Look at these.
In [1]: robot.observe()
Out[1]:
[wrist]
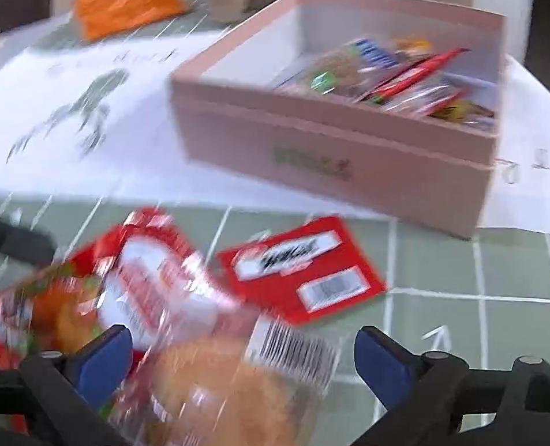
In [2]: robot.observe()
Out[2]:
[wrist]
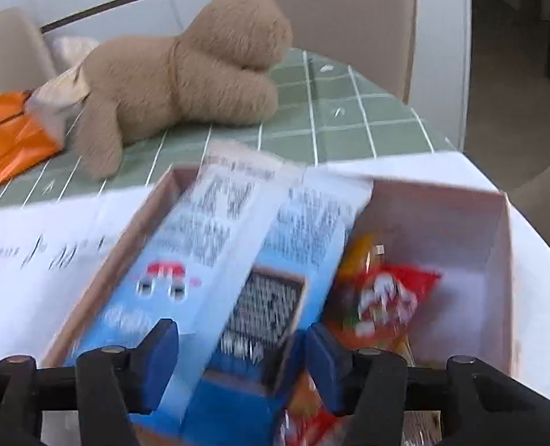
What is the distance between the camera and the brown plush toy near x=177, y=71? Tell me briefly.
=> Depth: 365 mm.
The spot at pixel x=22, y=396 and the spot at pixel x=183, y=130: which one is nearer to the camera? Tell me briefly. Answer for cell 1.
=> The spot at pixel x=22, y=396 is the nearer one.
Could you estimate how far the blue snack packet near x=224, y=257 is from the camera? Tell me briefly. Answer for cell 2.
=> Depth: 181 mm.
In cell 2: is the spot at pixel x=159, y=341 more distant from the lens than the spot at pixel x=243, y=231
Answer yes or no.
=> no
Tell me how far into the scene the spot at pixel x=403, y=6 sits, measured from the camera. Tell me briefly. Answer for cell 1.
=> Somewhere near 325 mm.
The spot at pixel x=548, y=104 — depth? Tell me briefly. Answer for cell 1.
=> It's roughly 310 mm from the lens.
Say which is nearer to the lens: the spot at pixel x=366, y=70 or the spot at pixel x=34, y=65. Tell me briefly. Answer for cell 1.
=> The spot at pixel x=366, y=70 is the nearer one.
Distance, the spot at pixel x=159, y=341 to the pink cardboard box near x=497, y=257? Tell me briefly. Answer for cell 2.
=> approx 172 mm
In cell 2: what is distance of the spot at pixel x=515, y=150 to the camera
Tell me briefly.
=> The depth is 1479 mm.
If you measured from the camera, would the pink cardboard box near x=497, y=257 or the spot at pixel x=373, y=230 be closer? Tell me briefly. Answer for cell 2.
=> Pretty sure it's the pink cardboard box near x=497, y=257.
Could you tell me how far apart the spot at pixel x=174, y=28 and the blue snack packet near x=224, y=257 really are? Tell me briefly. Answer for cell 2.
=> Straight line: 1115 mm.
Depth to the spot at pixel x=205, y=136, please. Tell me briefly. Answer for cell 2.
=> 398 mm, roughly.
